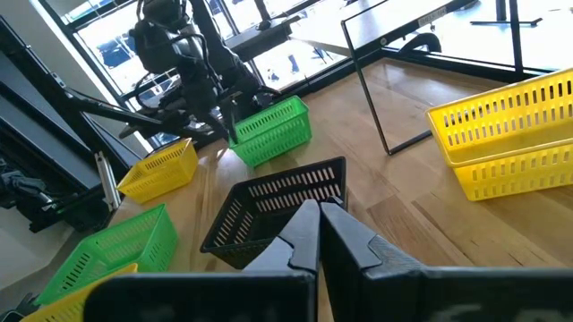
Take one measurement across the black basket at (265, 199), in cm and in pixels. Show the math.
Real size: about 17.5 cm
Edge pixels: (200, 248), (345, 164)
Size in pixels = sqrt((345 - 200)^2 + (248 - 164)^2) = 168 px
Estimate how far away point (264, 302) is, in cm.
3.4
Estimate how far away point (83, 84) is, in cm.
246.7
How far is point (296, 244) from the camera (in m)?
0.07
